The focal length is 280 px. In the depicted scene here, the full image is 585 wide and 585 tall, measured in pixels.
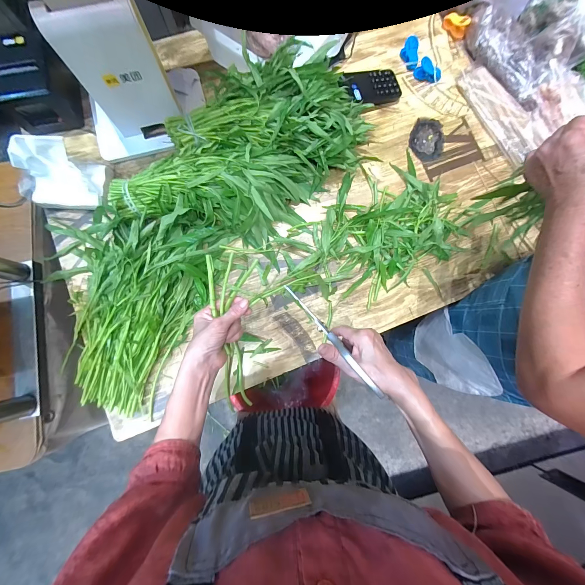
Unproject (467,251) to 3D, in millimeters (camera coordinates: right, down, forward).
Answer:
(368, -86, 579)

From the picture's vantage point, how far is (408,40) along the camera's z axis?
59.9 cm

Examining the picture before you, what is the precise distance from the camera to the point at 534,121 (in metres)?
0.587

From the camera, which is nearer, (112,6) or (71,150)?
(112,6)

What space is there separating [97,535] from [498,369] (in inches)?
22.19

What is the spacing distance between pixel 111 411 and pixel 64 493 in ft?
3.262

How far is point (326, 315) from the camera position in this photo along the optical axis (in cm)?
55.7

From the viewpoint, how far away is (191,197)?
48.5 cm

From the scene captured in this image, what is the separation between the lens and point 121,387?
484 mm

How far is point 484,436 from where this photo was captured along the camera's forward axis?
114.4 centimetres

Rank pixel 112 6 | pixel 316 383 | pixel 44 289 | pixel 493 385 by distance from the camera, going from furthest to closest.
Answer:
pixel 316 383
pixel 44 289
pixel 493 385
pixel 112 6

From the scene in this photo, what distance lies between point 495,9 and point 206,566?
3.292 ft

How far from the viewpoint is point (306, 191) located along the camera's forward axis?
0.576m

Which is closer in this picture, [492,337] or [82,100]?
[492,337]

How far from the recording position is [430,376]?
26.66 inches

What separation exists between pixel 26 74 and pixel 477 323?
0.942 metres

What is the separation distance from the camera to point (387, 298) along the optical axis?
565mm

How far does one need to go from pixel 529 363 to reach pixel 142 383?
22.97 inches

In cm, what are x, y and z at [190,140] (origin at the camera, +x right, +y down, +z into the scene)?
(-19.2, -28.5, 51.8)

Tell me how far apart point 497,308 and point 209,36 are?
739 mm

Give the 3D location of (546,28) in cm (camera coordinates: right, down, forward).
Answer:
(52.3, -54.2, 56.6)

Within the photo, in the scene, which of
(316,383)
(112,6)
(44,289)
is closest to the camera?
(112,6)

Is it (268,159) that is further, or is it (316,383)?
(316,383)
